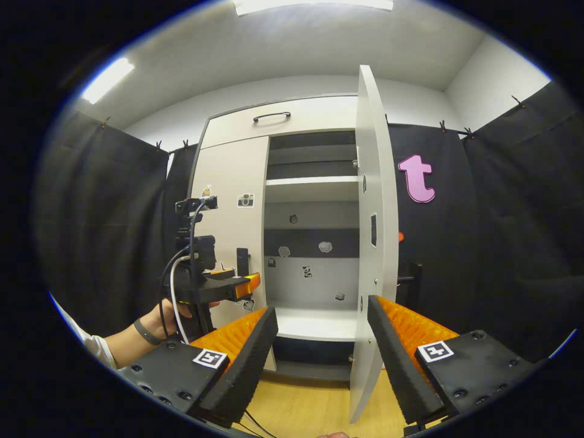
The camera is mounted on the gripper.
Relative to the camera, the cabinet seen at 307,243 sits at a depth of 72.7 centimeters.
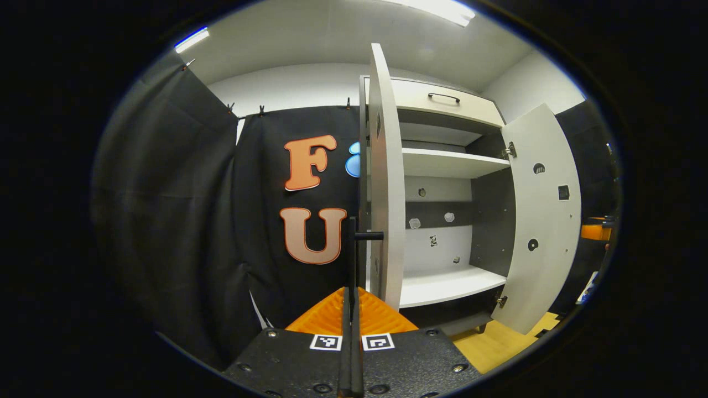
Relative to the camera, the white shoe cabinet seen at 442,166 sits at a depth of 52.1 centimeters.
